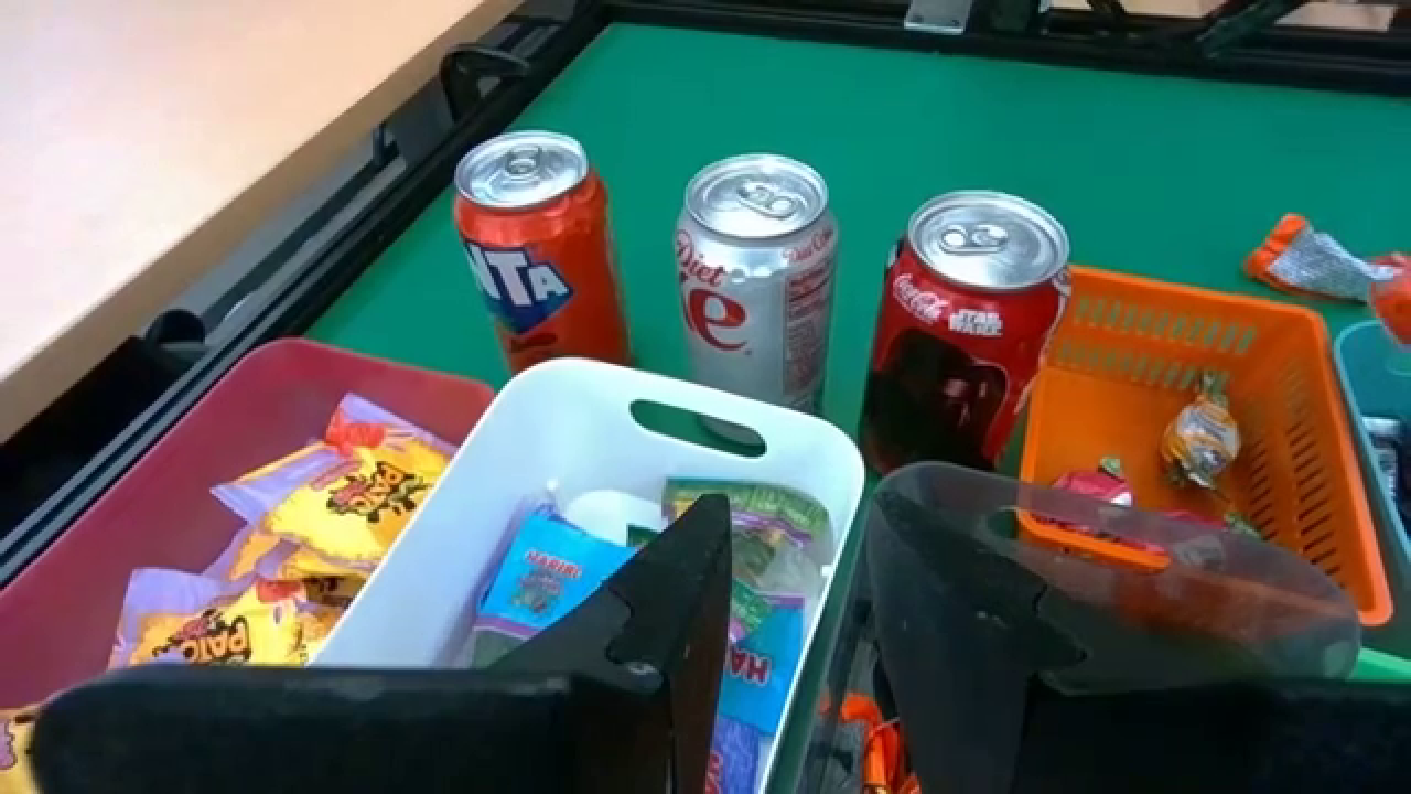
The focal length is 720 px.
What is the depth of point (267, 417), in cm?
31.7
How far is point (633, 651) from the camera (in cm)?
6.0
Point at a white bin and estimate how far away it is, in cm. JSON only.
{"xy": [561, 440], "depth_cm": 29.6}
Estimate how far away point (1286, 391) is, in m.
0.306
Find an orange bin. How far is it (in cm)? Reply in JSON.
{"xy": [1149, 331], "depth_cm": 33.7}
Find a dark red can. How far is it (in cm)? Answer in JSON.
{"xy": [977, 290], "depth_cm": 23.6}
